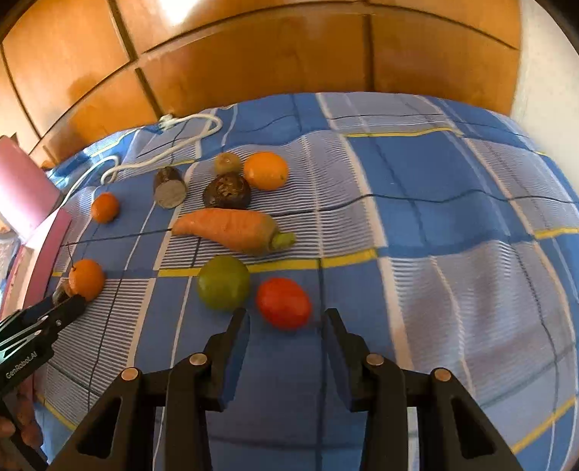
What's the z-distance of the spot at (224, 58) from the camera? ~0.289 meters
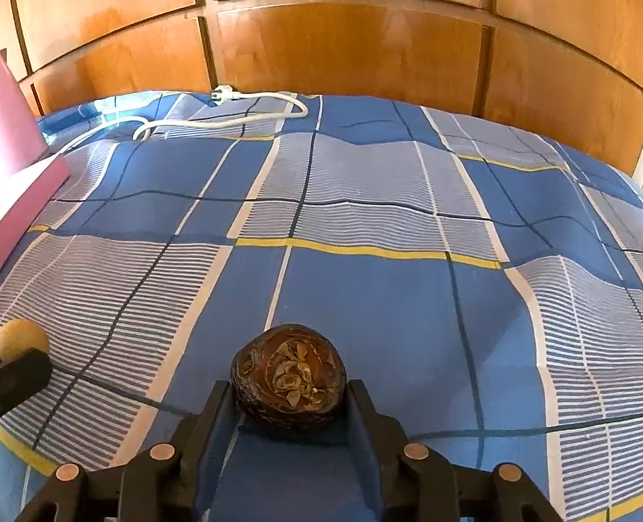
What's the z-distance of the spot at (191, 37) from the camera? ~0.363 meters
